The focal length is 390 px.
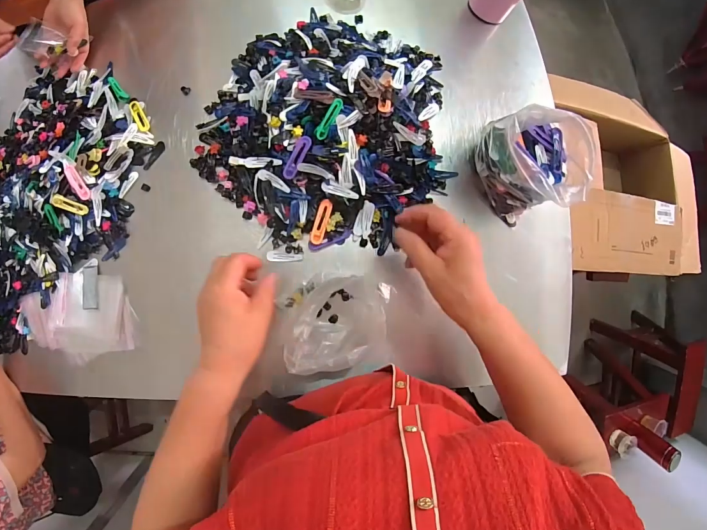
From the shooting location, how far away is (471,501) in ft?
0.678

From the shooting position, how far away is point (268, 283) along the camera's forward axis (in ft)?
1.321

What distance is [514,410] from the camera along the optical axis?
0.362 metres

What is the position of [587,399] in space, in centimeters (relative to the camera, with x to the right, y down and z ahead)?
(76.4, 38.8, 103.7)

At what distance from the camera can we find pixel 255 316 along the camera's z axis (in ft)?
1.217

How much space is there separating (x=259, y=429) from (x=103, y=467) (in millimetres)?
1127

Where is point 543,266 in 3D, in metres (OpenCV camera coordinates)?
(0.293, -0.006, 0.553)

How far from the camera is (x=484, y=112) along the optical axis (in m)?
0.536

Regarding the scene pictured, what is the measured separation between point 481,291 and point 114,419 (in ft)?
4.020

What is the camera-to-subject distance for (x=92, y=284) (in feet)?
1.560

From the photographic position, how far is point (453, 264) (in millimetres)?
362

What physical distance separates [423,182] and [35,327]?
0.622m

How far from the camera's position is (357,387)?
40.0 centimetres

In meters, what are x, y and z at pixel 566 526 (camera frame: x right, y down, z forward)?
(0.152, 0.161, 0.189)

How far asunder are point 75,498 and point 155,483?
64.1cm

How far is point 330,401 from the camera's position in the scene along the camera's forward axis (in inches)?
15.44

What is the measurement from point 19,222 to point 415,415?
615 millimetres
